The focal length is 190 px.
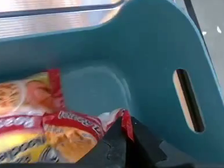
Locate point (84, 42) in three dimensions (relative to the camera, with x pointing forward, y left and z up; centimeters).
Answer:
(18.4, 2.7, 4.0)

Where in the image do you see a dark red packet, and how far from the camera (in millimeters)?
(13, 136), 154 millimeters

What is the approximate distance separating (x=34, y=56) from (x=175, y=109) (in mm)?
144

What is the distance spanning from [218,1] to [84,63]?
1720 millimetres

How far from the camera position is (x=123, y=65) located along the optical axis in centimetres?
22.4

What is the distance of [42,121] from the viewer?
0.168 m

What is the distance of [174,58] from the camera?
170 mm

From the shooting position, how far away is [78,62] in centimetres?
22.3

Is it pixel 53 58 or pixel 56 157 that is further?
pixel 53 58

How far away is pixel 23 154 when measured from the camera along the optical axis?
152mm

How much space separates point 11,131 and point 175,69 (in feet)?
0.505

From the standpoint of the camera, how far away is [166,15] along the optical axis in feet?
0.501

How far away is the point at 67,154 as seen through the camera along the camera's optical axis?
16.3cm

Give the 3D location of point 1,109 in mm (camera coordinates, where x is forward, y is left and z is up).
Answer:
(161, 97, -23)

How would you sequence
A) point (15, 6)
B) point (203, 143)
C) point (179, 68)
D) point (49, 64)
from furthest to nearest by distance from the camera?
1. point (15, 6)
2. point (49, 64)
3. point (179, 68)
4. point (203, 143)

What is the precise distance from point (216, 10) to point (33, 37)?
1.720 m

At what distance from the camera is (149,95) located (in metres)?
0.213

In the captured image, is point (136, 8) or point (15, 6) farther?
point (15, 6)
